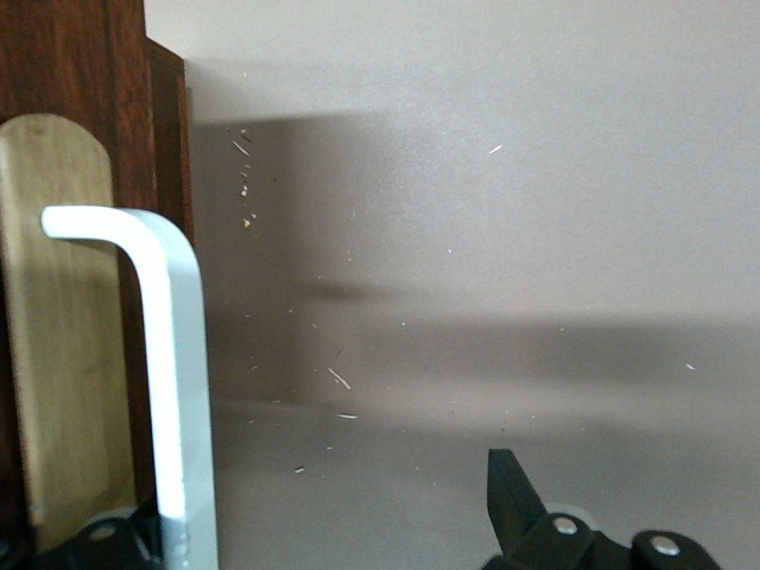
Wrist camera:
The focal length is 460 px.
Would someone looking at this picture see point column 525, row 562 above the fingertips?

no

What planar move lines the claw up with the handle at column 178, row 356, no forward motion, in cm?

left: 3.9 centimeters and up: 5.0 centimeters

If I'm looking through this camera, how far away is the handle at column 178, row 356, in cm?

11.1 centimeters

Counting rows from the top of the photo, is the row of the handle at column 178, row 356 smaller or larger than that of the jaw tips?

smaller

